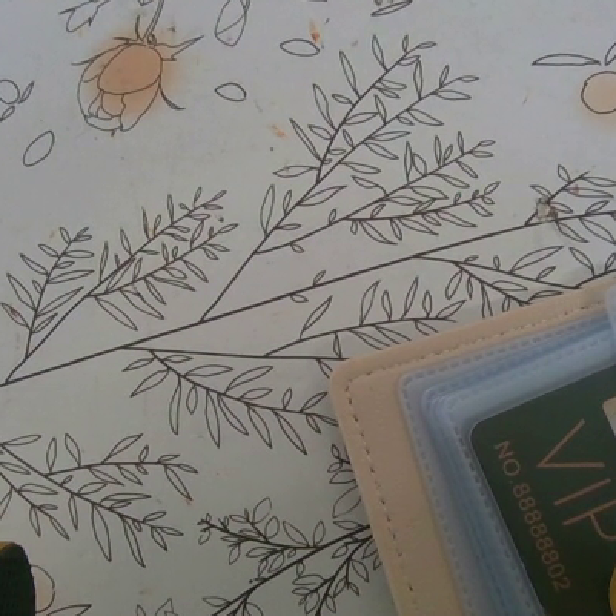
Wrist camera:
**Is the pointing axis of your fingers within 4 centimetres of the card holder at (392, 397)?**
yes

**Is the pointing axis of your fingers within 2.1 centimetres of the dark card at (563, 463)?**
no

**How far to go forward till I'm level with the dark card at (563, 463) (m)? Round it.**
0.01 metres

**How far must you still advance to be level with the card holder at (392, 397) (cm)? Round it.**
2 centimetres

